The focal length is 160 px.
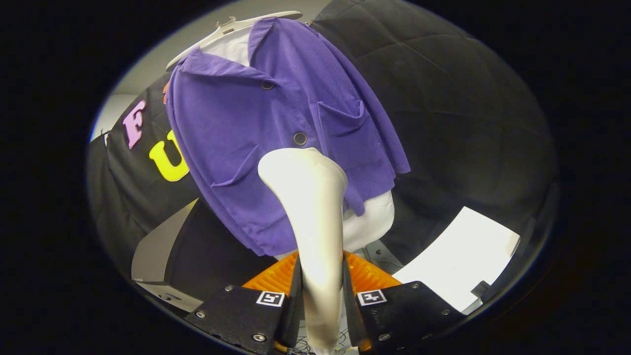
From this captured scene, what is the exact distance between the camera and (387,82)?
0.528 m

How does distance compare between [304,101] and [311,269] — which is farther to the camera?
[304,101]

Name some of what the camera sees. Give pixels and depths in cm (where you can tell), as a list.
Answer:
- purple jacket (266, 128): 23.0 cm
- white hanger (231, 27)
- white sheet (461, 259)
- white garment (231, 47)
- garment steamer (310, 217): 11.9 cm

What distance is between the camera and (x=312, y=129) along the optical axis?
9.13 inches

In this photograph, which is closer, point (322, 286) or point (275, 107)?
point (322, 286)

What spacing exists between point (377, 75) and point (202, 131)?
0.738 meters

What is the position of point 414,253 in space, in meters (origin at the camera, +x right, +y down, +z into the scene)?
(0.673, 0.567, 0.900)

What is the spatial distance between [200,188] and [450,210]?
3.207 ft

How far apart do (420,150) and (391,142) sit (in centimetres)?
46.8

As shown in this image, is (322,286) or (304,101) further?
(304,101)

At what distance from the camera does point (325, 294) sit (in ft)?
0.317

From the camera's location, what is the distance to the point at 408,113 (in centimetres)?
55.1

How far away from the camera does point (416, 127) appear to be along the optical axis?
56.7cm

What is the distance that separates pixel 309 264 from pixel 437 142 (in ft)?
2.295

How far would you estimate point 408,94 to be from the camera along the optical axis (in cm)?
49.4

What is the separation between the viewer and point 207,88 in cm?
17.8

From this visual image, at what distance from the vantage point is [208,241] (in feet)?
0.923

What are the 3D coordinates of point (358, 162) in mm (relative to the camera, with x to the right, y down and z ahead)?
(68, -43, 274)
